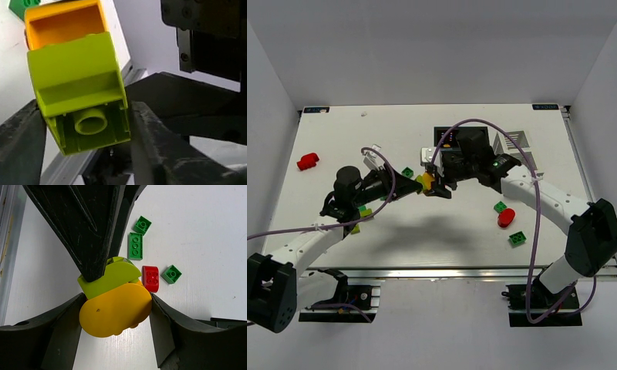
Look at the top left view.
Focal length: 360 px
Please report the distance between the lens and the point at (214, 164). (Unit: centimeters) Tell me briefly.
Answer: The point at (214, 164) is at a depth of 8.5 centimeters.
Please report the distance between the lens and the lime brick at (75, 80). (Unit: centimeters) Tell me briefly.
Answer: The lime brick at (75, 80) is at a depth of 12.7 centimeters.
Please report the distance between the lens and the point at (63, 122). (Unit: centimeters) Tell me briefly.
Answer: The point at (63, 122) is at a depth of 15.1 centimeters.
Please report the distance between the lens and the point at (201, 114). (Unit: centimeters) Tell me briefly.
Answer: The point at (201, 114) is at a depth of 17.5 centimeters.
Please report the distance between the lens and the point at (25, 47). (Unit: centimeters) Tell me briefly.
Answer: The point at (25, 47) is at a depth of 44.4 centimeters.
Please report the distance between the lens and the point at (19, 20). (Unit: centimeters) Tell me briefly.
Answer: The point at (19, 20) is at a depth of 44.0 centimeters.
